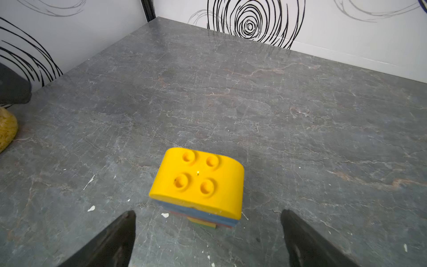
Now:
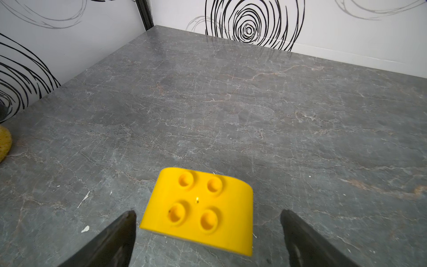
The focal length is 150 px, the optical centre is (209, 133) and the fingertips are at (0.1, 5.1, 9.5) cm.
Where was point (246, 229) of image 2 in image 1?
[237, 196]
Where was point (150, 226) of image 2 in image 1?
[158, 192]
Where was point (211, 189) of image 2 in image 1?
[209, 165]
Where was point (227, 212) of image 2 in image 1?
[222, 182]
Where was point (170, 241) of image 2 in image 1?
[169, 221]
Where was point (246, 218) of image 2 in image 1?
[237, 188]
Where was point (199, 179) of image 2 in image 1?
[199, 156]
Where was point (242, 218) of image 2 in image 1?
[234, 188]
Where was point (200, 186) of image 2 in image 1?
[200, 162]
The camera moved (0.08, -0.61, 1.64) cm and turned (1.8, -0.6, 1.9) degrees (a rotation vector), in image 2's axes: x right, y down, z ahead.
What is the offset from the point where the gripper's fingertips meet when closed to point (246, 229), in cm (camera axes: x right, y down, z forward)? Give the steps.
In image 1: (237, 196)
Lens distortion: small
With the camera's turn undone = (237, 196) rotated by (-1.8, 0.6, -1.9) degrees = (241, 201)
Disparity in y = 201 - 229 = -28 px
Pixels from centre = 201 - 133 = 68 px
Depth = (focal length * move down - pixels from centre * move ahead) / disparity = (150 * (-0.61) - 68 * 1.64) / (-28) = (-91.5 - 111.52) / (-28) = -203.02 / (-28) = 7.3 cm
Right of the camera ≈ 1.8 cm
Down from the camera ≈ 4.4 cm
From the fingertips = (right, down, depth) - fingertips = (1.8, 4.4, 7.3) - (0.1, 5.1, 9.5) = (1.7, -0.7, -2.2) cm
Between the fingers? maybe
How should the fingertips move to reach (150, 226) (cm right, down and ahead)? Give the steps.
In image 1: (158, 192)
Lens distortion: small
With the camera's turn undone = (158, 192) rotated by (-1.8, 0.6, -1.9) degrees = (161, 199)
Disparity in y = 199 - 226 = -27 px
Pixels from centre = 199 - 133 = 66 px
Depth = (focal length * move down - pixels from centre * move ahead) / disparity = (150 * (-0.61) - 66 * 1.64) / (-27) = (-91.5 - 108.24) / (-27) = -199.74 / (-27) = 7.4 cm
Right of the camera ≈ -2.9 cm
Down from the camera ≈ 4.3 cm
From the fingertips = (right, down, depth) - fingertips = (-2.9, 4.3, 7.4) - (0.1, 5.1, 9.5) = (-3.0, -0.8, -2.1) cm
Between the fingers? maybe
